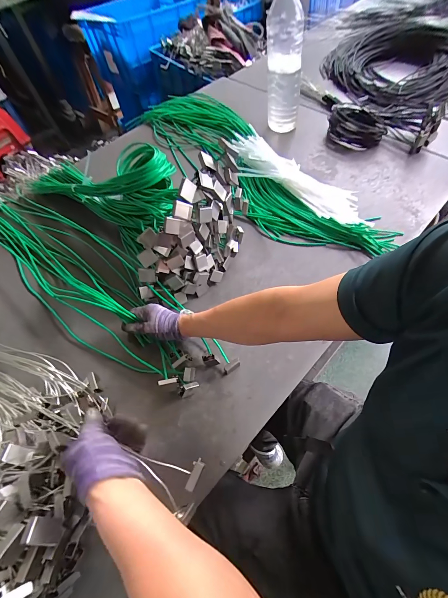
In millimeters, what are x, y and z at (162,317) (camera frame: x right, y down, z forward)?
(-115, 45, 570)

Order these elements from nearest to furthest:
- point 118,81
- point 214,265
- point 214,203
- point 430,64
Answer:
point 214,203, point 214,265, point 430,64, point 118,81

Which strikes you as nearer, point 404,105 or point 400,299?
point 400,299

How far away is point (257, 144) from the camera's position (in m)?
0.891

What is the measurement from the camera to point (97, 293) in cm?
60.3

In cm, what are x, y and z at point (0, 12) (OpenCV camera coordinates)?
(-124.9, -159.6, 207.1)

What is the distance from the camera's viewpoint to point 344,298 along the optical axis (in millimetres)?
319

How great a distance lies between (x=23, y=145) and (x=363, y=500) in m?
2.788

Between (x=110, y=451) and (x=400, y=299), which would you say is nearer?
(x=400, y=299)

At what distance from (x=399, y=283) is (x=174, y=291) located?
46.4 cm

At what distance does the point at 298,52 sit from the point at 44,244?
0.834m

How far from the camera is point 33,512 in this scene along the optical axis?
1.138 feet

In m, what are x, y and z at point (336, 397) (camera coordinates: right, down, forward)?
(0.229, 0.202, 0.527)

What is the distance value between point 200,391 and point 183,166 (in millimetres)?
730

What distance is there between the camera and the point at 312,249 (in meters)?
0.711

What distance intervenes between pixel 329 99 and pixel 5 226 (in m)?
1.059

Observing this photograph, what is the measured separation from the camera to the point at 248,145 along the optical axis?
888 mm

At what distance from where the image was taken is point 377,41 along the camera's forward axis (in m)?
1.158

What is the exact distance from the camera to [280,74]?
2.819 feet

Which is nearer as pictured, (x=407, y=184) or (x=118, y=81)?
(x=407, y=184)

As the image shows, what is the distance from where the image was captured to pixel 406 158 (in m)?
0.852

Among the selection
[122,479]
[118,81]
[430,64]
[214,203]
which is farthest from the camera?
[118,81]

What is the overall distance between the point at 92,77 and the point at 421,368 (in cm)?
285.9
